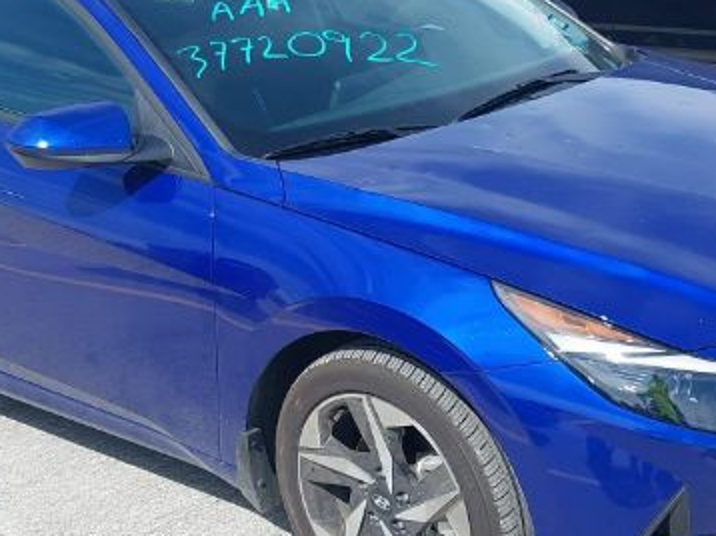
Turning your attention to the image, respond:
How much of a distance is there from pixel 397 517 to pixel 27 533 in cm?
124

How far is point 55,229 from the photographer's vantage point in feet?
12.8

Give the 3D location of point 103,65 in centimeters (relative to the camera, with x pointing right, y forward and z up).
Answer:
(-66, 391, 53)

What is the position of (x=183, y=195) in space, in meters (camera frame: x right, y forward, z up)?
(-0.42, 3.63, 0.18)

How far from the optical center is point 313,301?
3302 millimetres

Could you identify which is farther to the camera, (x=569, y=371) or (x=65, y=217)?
(x=65, y=217)

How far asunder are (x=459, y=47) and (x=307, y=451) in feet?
4.53

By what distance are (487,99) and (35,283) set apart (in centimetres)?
131

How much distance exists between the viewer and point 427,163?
353cm

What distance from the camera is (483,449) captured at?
10.1 ft

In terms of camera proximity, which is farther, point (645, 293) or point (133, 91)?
point (133, 91)

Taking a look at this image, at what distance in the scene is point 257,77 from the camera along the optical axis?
3.85m

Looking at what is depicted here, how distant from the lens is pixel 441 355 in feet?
10.1

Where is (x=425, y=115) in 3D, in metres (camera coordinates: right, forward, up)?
(0.17, 3.86, 0.39)

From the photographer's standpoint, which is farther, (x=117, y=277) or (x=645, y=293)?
(x=117, y=277)

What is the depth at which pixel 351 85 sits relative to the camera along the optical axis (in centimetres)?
393

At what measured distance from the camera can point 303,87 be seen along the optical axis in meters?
3.87

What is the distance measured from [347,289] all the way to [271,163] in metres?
0.47

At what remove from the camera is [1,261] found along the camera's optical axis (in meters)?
4.11

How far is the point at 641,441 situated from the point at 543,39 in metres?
1.94

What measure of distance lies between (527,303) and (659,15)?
4.61 m
